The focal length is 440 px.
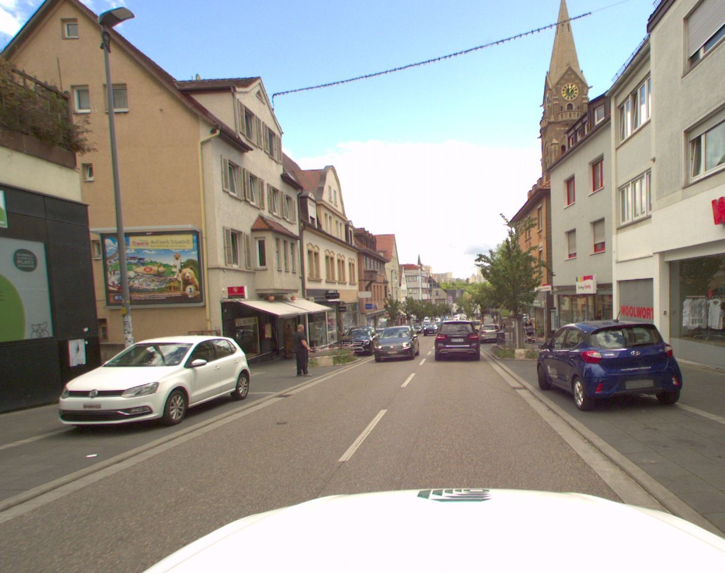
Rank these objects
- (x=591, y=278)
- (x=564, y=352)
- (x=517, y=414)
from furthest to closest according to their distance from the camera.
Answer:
(x=591, y=278), (x=564, y=352), (x=517, y=414)

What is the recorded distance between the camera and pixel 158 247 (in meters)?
19.0

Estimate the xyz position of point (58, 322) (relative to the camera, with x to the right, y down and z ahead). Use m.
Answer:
(-6.57, 0.87, 11.33)

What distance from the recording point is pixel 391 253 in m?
78.8

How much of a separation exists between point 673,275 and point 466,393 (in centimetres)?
817

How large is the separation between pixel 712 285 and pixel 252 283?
18.2 metres

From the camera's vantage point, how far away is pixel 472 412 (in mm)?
7093

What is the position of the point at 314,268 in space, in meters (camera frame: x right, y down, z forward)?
(-2.89, -1.06, 30.89)

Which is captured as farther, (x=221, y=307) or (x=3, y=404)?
(x=221, y=307)

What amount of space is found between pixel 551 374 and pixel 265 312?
44.1 ft

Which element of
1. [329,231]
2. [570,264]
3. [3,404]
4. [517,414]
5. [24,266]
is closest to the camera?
[517,414]

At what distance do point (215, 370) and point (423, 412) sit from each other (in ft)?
14.7

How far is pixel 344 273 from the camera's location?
39434 millimetres

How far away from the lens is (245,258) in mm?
20879

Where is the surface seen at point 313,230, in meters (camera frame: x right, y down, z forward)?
(-2.87, -3.54, 30.34)

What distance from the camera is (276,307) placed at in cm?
2067

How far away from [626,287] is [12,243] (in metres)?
17.8

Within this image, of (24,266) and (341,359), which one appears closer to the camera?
(24,266)

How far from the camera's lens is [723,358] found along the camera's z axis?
30.4ft

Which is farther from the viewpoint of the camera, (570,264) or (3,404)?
(570,264)

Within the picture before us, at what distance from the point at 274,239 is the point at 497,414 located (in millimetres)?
16815

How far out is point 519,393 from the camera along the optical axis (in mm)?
8804

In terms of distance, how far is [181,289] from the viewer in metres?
18.7
